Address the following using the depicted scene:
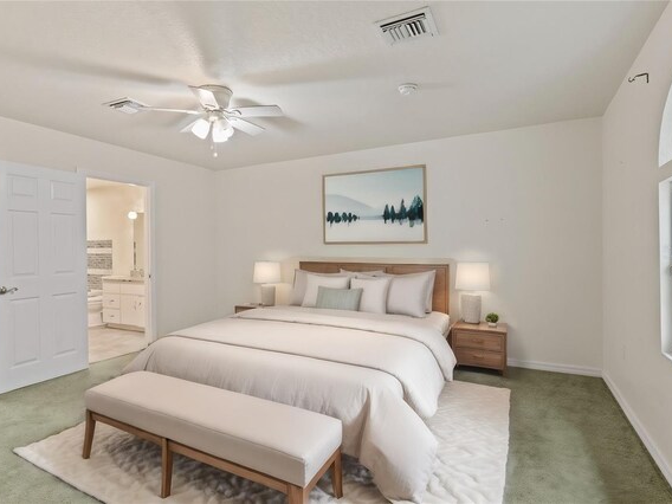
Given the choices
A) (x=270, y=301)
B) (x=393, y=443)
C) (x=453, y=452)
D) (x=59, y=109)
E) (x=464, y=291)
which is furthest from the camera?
(x=270, y=301)

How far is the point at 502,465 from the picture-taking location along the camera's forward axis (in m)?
2.16

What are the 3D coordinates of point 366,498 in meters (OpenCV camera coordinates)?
(0.15, 1.26, 1.90)

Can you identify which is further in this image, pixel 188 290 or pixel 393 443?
pixel 188 290

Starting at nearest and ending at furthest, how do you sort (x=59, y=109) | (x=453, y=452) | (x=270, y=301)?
(x=453, y=452) → (x=59, y=109) → (x=270, y=301)

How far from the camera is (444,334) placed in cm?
368

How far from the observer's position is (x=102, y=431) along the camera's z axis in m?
2.53

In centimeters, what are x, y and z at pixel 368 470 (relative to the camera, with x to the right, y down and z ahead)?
(18, 124, 211)

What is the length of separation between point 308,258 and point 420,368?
108 inches

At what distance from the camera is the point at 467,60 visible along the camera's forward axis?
2417 mm

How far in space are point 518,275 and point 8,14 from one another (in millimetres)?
4347

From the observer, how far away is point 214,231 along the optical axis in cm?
568

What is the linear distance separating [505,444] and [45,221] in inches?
172

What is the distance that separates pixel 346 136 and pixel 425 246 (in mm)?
1528

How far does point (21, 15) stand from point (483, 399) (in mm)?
3916

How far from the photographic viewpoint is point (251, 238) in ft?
17.7

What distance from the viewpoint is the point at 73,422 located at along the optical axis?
8.80 ft

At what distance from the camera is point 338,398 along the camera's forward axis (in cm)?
205

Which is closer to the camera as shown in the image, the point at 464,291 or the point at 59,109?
the point at 59,109

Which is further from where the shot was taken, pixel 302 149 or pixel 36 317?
pixel 302 149

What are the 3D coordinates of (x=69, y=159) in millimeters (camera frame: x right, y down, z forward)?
(-2788, -971, 3803)

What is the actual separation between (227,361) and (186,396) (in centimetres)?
38

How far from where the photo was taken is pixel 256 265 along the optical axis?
16.4ft
